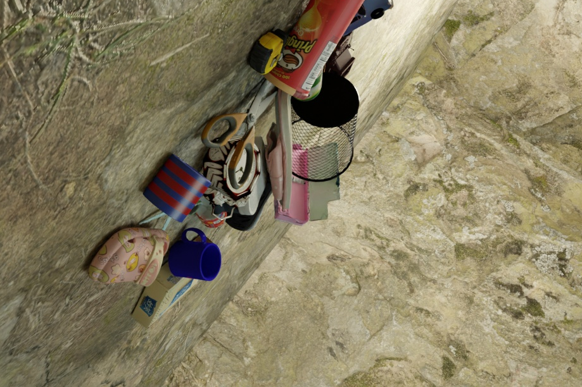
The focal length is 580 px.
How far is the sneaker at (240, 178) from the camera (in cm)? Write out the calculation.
Opposite edges: (252, 128), (252, 215)
Real size across the line of sight: about 17.8 cm
Size in pixels = 215 - 128 = 87 px
Depth = focal length * real size / size in pixels = 580 * 17.8 / 87 = 118.7 cm
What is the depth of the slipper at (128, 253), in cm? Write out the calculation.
Opposite edges: (94, 256), (164, 256)
Real size across the line of sight: about 11.3 cm
Size in pixels = 164 - 94 = 70 px
Depth = focal length * real size / size in pixels = 580 * 11.3 / 70 = 93.6 cm
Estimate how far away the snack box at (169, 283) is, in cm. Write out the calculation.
Opposite edges: (201, 238), (133, 317)
Real size across the line of sight: about 24.5 cm
Size in pixels = sqrt((201 - 133)^2 + (317 - 238)^2) = 104 px
Depth = focal length * real size / size in pixels = 580 * 24.5 / 104 = 136.6 cm
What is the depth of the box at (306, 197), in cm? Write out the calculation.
Opposite edges: (276, 200), (334, 200)
Real size across the line of sight: about 13.9 cm
Size in pixels = 334 - 276 = 58 px
Depth = focal length * real size / size in pixels = 580 * 13.9 / 58 = 139.0 cm
